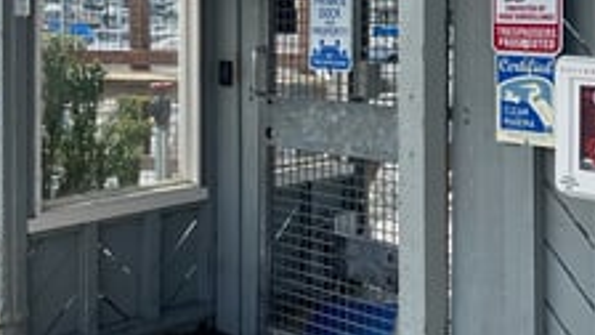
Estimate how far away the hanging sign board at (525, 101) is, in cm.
341.2
